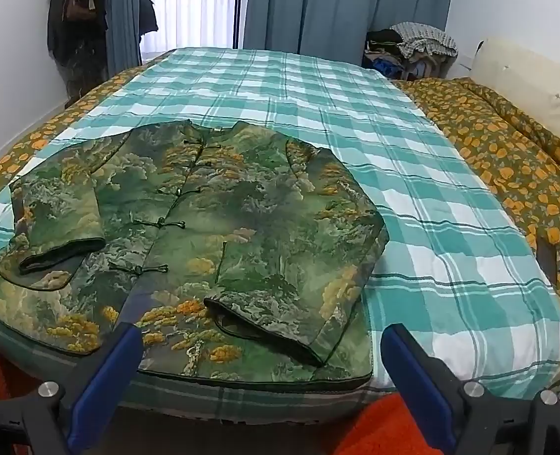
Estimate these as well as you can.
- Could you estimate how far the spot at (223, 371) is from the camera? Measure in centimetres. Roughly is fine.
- Approx. 27 centimetres
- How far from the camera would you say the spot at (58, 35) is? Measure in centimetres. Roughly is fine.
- Approx. 144 centimetres
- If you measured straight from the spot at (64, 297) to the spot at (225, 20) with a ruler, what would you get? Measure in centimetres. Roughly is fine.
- Approx. 327 centimetres
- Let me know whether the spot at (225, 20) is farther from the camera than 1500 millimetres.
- Yes
